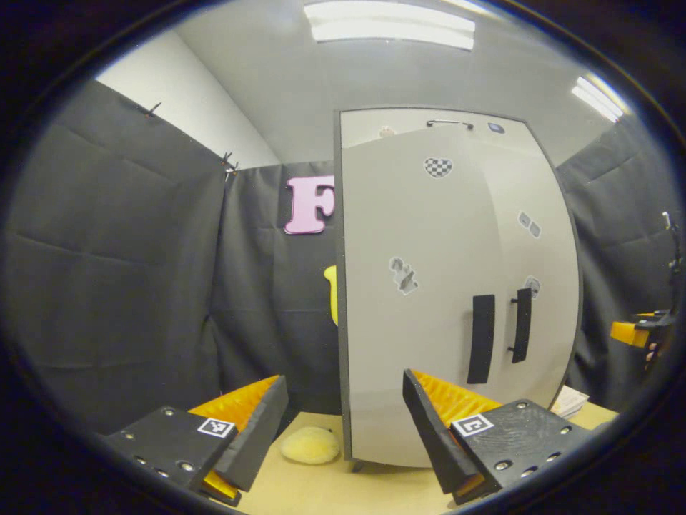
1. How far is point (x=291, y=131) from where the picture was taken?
The estimated depth of point (x=291, y=131) from the camera is 2.073 m.
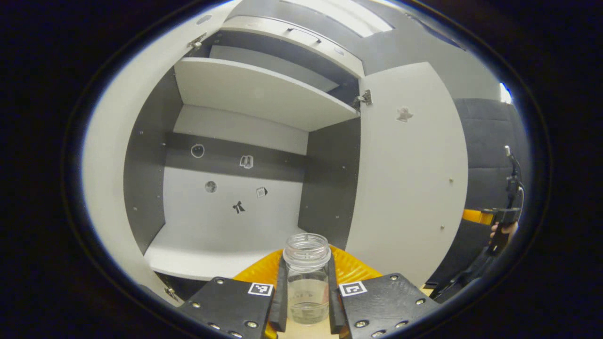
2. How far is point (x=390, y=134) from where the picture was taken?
The estimated depth of point (x=390, y=134) from the camera is 0.300 m.
